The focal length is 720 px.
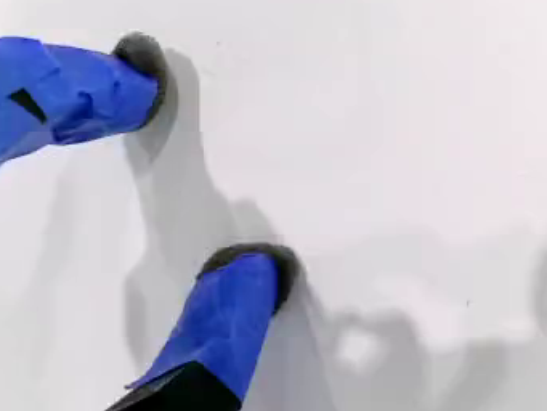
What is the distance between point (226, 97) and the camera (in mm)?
151

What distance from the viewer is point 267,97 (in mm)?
146

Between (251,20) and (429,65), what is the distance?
3.9cm

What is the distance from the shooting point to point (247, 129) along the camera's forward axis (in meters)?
0.15

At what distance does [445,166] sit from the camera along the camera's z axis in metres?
0.13

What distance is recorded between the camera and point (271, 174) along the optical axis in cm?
14.8

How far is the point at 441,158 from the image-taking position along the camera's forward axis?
0.13 metres

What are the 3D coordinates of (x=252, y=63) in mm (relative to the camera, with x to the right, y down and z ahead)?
(-4, -29, 146)

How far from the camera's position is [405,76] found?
0.13m

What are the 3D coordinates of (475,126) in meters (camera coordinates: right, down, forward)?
(0.035, -0.014, 0.124)

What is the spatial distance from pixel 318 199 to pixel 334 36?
0.105 feet

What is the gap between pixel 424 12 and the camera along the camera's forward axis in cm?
12.6

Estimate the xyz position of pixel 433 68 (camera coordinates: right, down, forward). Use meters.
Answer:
(0.029, -0.024, 0.127)

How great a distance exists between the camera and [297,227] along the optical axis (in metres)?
0.15
